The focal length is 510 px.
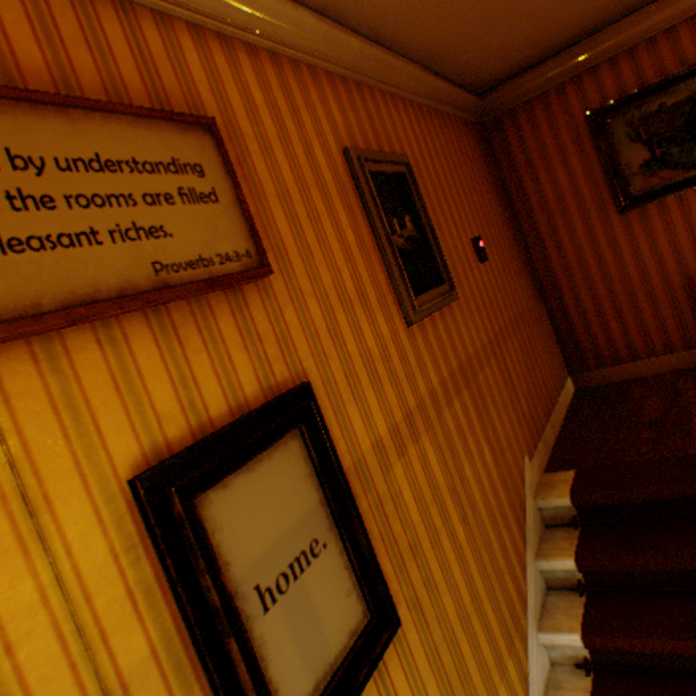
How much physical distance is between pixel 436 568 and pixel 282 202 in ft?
5.84

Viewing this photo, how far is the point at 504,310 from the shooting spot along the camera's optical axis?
164 inches

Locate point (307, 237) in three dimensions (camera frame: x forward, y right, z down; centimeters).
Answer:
(221, -17, -49)

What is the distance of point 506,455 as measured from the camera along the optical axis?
340 centimetres

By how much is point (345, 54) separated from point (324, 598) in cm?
275

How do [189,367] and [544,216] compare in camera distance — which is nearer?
[189,367]

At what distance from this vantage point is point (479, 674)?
2457 mm

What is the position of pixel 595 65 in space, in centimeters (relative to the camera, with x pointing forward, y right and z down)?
(441, 229, -261)

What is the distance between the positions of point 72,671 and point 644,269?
512 centimetres

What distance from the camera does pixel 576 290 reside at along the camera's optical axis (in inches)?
199

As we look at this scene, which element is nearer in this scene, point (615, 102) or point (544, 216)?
point (615, 102)

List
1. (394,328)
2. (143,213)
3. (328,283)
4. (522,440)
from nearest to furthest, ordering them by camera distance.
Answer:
(143,213) → (328,283) → (394,328) → (522,440)

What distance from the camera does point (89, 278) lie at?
1.29 metres

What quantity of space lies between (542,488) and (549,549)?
0.43 m

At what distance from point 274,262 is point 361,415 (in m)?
0.75

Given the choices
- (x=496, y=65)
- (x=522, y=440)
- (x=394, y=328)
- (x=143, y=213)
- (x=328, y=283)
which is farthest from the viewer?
(x=496, y=65)

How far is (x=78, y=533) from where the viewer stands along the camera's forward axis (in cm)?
123

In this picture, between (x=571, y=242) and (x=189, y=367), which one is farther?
(x=571, y=242)

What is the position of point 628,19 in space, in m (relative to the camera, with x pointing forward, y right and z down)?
(4.09, 2.43, -2.84)

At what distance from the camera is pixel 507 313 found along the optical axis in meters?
4.21

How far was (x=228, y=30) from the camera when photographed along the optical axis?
2062 mm

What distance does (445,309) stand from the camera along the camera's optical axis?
3.21 meters

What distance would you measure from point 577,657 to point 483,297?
2343mm
